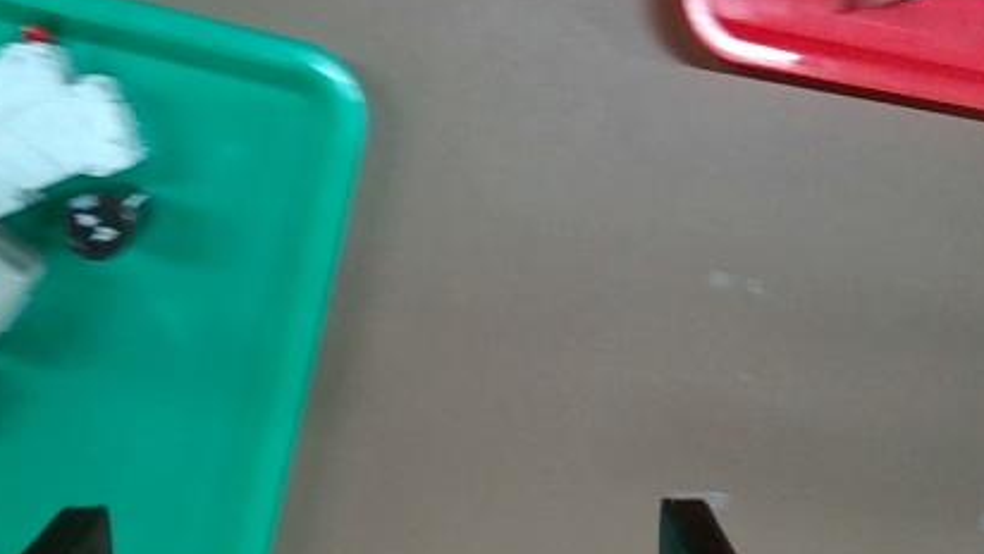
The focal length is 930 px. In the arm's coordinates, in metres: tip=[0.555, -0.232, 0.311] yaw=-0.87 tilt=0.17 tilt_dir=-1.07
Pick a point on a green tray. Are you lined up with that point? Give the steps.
Green tray: at (287, 304)
Spot straight below the gripper: (330, 229)
Offset right in the image: about -0.022 m
Offset up in the image: about -0.039 m
Image right, in the arm's axes = (cos(yaw), sin(yaw)) = (cos(-0.87), sin(-0.87)) = (0.645, -0.764)
Image up, in the arm's axes = (-sin(yaw), cos(yaw)) = (0.764, 0.645)
Move = offset right * image right + offset up * image up = -0.022 * (0.645, -0.764) + (-0.039) * (0.764, 0.645) = (-0.044, -0.008) m
Goal = tip + move = (0.555, -0.232) + (-0.044, -0.008) = (0.511, -0.240) m
Distance to move = sqrt((-0.044)^2 + (-0.008)^2) = 0.045 m
Lined up (within 0.02 m)? 0.045 >= 0.02, so no
